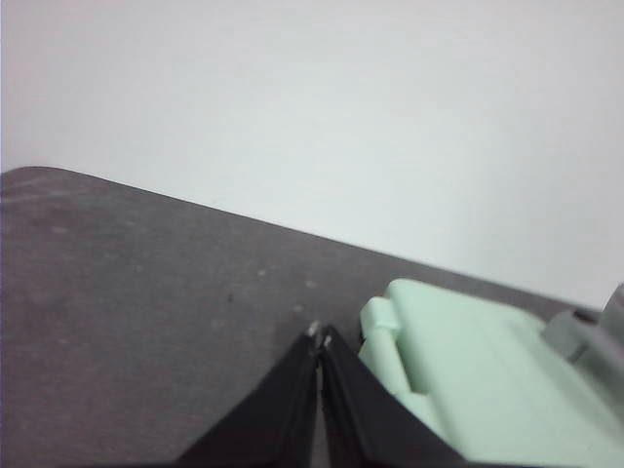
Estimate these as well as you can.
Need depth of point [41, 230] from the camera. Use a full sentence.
The distance from the camera to point [41, 230] is 0.493m.
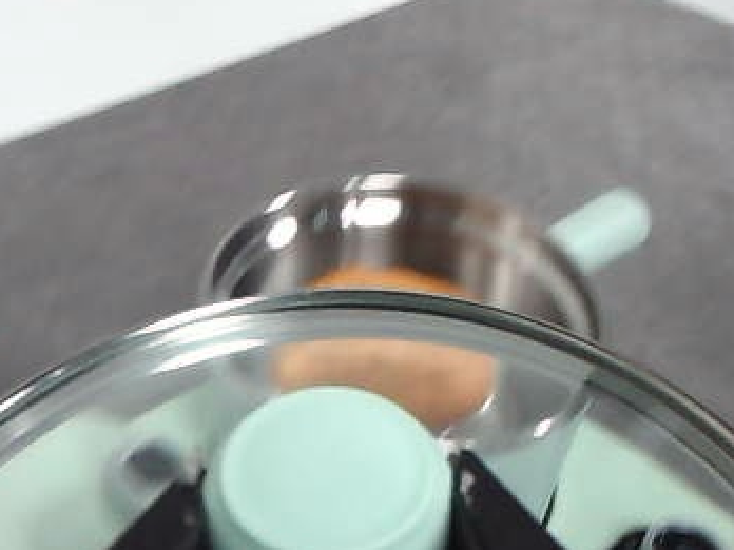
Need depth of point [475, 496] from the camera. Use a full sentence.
The distance from the camera to point [475, 496] is 0.107m.
